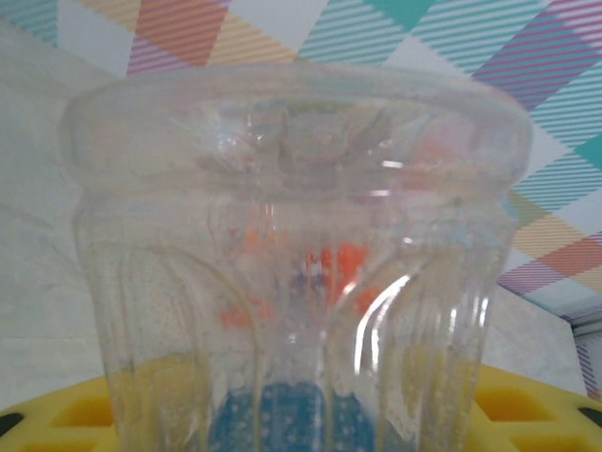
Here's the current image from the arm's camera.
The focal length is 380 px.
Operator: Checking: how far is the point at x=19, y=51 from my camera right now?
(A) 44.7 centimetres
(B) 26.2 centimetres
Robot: A
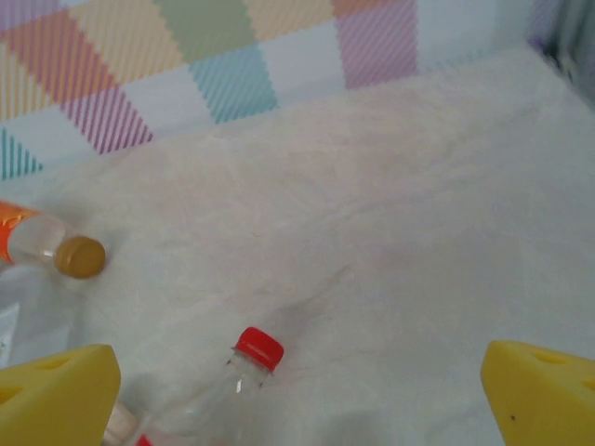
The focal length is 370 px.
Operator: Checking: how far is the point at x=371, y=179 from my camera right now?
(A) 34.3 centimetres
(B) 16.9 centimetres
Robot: A
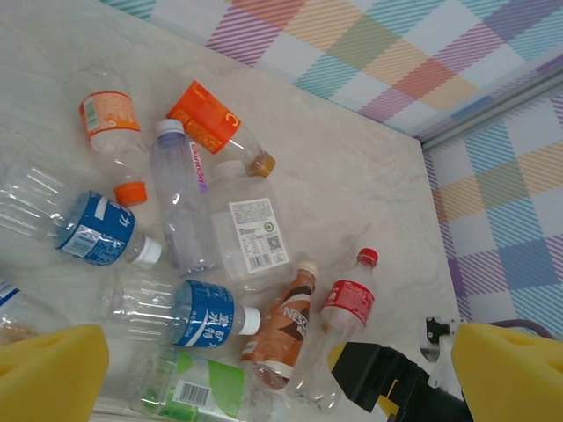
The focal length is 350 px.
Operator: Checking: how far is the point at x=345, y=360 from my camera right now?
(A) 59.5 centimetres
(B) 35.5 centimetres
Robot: B
